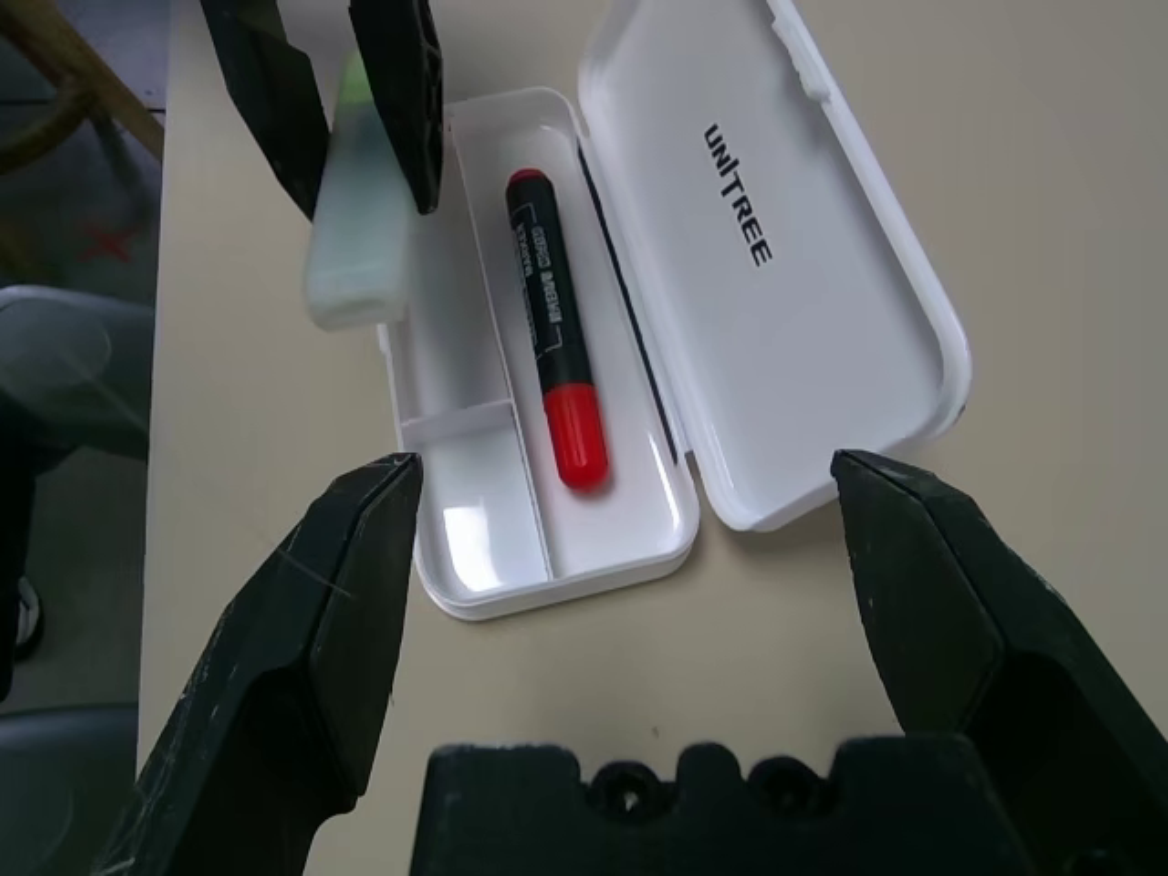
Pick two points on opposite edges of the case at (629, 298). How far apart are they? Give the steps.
Real size ≈ 15.8 cm
Edges: (397, 419), (878, 170)
Size in the image = √((878 - 397)² + (419 - 170)²) = 542 px
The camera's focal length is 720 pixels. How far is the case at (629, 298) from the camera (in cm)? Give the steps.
Depth = focal length × real size / size in the image = 720 × 15.8 / 542 = 21.0 cm
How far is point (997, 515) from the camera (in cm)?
23.2
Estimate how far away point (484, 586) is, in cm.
21.8
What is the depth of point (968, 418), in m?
0.245
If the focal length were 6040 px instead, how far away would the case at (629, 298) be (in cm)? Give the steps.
Depth = focal length × real size / size in the image = 6040 × 15.8 / 542 = 176.1 cm
